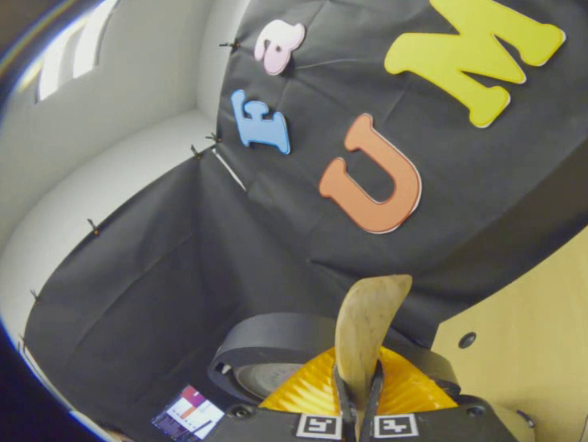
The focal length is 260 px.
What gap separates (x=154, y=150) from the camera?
2.014 m

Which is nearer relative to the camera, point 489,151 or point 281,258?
point 489,151

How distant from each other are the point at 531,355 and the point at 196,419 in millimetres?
1314

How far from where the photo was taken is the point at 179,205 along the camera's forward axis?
1175 mm

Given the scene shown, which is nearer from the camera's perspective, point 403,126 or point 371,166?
point 403,126

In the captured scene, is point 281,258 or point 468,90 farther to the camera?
point 281,258

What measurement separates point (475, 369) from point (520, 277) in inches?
11.76

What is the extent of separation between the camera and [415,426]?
0.049 m

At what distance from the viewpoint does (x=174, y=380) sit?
0.970m

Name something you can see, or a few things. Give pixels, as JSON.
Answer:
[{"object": "spoon", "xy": [365, 321]}]

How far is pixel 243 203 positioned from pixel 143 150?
1.521m

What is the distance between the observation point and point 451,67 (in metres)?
0.412

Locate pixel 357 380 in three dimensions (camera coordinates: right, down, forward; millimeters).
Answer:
(23, 75, 89)

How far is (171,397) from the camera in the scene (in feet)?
2.855

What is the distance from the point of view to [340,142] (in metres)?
0.761

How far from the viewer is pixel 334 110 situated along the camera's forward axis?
28.38 inches

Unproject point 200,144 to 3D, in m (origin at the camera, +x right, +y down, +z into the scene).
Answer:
(-0.566, -0.514, 1.436)

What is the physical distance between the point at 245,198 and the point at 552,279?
1151 millimetres
